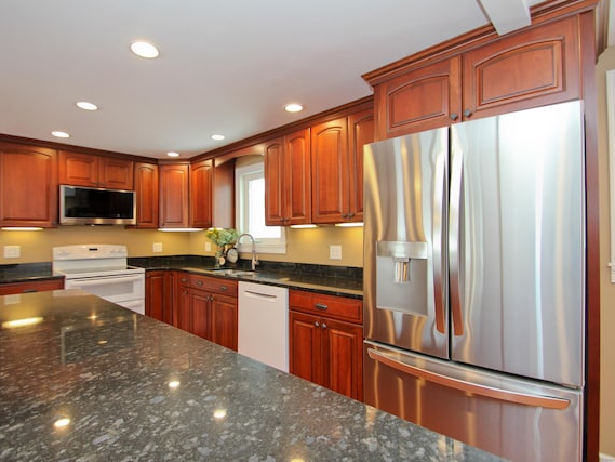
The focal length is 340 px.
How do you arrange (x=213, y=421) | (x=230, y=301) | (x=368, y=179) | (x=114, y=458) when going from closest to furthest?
(x=114, y=458), (x=213, y=421), (x=368, y=179), (x=230, y=301)

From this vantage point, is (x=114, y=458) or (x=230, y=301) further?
(x=230, y=301)

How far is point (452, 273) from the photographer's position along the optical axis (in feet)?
5.19

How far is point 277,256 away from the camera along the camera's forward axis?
3.56m

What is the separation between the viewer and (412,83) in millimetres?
1883

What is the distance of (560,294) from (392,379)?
0.88m

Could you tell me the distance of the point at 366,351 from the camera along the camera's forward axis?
1.95 m

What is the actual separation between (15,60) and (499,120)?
8.11ft

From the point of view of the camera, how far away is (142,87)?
2.15 m

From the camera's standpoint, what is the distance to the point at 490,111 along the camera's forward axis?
1.62 m

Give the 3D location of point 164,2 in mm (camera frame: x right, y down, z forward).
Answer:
(-592, -944, 1381)

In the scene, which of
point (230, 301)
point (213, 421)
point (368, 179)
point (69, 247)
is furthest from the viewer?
point (69, 247)

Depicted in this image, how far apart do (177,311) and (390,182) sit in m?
3.01

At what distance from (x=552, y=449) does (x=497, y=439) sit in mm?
192

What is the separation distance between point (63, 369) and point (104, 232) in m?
3.81

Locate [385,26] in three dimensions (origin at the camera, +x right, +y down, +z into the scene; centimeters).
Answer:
(36, -95, 159)

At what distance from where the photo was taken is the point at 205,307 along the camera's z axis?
3380 millimetres

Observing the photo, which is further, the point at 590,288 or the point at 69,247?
the point at 69,247

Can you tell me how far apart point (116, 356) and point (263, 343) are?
199 centimetres

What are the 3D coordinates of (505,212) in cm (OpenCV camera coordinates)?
(83, -8, 148)

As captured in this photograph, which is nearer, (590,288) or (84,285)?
(590,288)

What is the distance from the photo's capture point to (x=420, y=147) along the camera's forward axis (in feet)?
5.64

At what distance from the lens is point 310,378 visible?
2408mm
